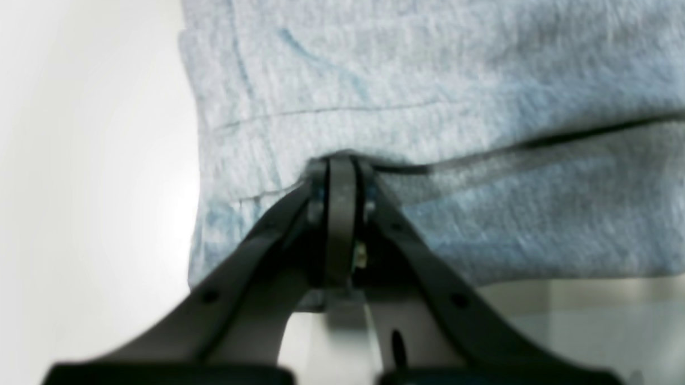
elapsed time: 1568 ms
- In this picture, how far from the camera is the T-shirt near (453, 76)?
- Roughly 12.6 cm from the viewpoint.
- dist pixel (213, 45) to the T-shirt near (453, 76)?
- 9.9 cm
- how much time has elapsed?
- 1568 ms
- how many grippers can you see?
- there's one gripper.
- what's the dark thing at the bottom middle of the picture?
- it looks like a black robot gripper.
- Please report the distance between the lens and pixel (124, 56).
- That's 12.1 cm.
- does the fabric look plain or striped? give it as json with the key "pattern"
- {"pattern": "plain"}
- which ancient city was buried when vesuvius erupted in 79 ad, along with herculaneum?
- pompeii
